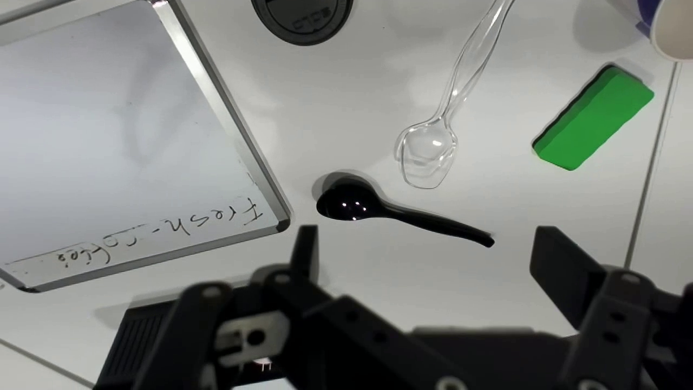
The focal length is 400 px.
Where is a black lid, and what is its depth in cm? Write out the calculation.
Location: (304, 20)
Edges: (263, 22), (344, 22)
Span in the image = 344 - 263 = 81 px
Actual span ≈ 6.3 cm
Depth = focal length · actual span / span in the image = 400 · 6.3 / 81 = 31.1 cm
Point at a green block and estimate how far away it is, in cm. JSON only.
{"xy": [614, 96], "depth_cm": 37.0}
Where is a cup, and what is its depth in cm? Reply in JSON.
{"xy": [662, 17], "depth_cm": 24.0}
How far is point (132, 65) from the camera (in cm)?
32.2
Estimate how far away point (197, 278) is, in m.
0.524
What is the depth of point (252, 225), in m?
0.457
